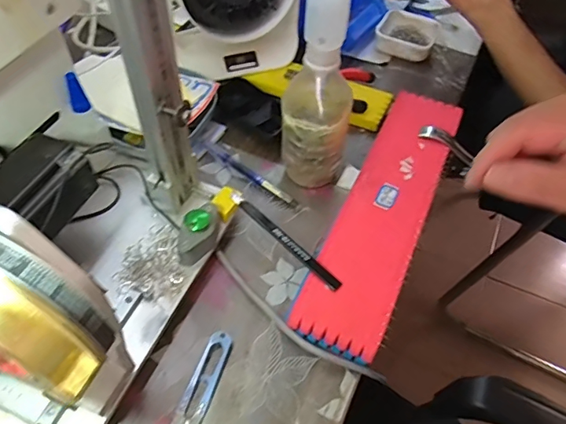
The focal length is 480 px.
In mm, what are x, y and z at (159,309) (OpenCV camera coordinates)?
(-107, 85, 416)

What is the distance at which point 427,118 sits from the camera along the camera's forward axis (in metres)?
0.574

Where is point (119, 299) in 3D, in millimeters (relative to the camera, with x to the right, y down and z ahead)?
(-141, 76, 415)

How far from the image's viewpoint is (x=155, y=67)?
1.177ft

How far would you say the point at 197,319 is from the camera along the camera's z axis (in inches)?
17.04

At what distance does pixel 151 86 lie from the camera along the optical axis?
36.6 cm

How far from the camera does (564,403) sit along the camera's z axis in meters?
1.056

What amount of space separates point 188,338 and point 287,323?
8.8 cm

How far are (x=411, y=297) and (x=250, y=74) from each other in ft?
2.392

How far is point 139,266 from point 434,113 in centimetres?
38.1

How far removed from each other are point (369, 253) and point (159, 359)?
0.690 ft

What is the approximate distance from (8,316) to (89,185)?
0.187 m

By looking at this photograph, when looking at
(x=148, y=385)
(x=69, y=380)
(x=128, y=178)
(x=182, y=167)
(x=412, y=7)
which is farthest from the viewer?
(x=412, y=7)

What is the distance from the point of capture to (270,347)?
0.418 meters

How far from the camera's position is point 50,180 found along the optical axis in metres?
0.371

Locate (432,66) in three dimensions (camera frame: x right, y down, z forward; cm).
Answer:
(21.0, -20.5, 67.5)

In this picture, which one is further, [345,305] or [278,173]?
[278,173]

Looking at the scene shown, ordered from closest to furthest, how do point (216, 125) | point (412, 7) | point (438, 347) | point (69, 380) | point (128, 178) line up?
point (69, 380) < point (128, 178) < point (216, 125) < point (412, 7) < point (438, 347)

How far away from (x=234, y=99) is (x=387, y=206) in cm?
24.0

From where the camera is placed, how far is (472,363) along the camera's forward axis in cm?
107.1

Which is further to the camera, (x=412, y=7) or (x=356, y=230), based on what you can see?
(x=412, y=7)

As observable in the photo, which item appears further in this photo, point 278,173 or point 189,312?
point 278,173

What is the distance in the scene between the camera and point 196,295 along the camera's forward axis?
1.459 ft
